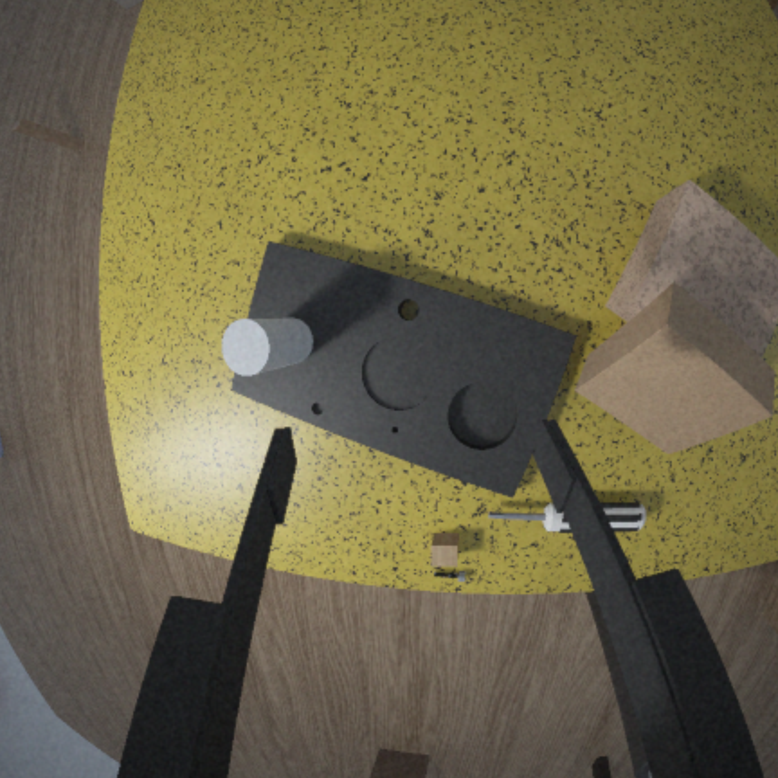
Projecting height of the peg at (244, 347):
6.2 cm
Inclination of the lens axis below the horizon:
74 deg
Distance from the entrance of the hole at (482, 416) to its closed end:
0.9 cm
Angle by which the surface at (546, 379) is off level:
0 deg
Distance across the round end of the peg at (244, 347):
3.2 cm
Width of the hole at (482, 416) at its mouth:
4.5 cm
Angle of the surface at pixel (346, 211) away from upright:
90 deg
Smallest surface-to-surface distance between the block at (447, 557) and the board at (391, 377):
4.6 cm
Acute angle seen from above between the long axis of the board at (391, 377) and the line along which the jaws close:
19 deg
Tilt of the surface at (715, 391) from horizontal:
56 deg
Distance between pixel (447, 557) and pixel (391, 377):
13.5 cm
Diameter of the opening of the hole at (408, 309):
1.4 cm
